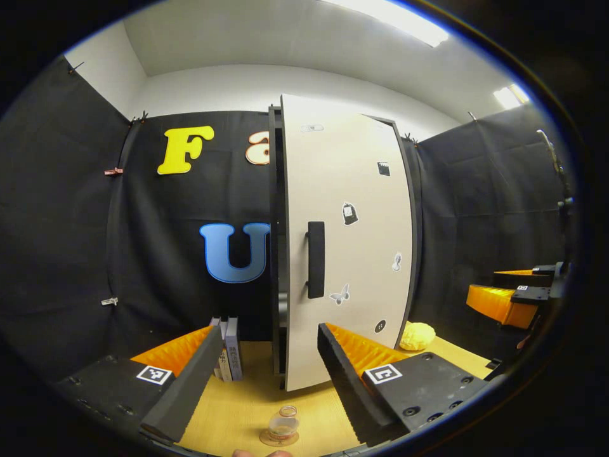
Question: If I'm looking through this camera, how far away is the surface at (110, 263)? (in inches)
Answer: Close to 23.7 inches.

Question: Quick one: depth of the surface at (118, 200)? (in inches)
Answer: Close to 25.9 inches.

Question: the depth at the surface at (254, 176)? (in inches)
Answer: The surface at (254, 176) sits about 35.9 inches away.

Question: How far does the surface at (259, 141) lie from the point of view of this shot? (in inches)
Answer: I'd estimate 36.5 inches.

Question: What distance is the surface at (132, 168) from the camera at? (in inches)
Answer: Maybe 27.9 inches.

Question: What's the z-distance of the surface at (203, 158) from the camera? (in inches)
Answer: Approximately 33.5 inches.

